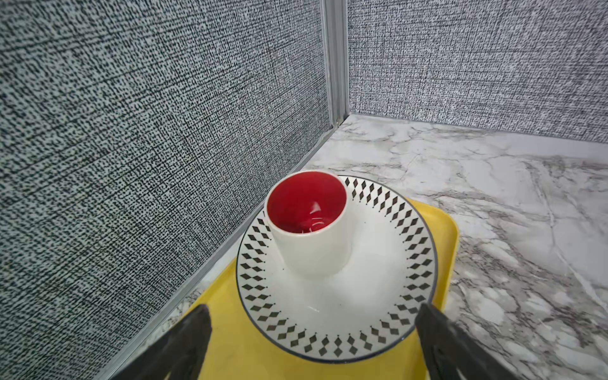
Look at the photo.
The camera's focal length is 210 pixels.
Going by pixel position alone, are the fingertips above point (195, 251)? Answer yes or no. no
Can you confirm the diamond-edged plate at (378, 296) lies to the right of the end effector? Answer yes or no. yes
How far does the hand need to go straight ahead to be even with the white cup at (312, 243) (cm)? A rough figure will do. 8 centimetres
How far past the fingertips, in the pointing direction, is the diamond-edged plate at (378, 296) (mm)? 80 millimetres
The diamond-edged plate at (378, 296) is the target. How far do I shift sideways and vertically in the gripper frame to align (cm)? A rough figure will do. right 7 centimetres, down 9 centimetres
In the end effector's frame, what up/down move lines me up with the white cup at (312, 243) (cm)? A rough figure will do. down 3 centimetres
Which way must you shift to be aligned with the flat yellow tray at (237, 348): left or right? left
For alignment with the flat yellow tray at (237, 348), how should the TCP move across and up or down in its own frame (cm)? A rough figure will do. left 7 centimetres, down 12 centimetres
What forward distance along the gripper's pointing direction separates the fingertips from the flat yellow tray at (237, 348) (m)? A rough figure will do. 0.05 metres
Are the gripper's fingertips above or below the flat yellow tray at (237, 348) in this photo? above
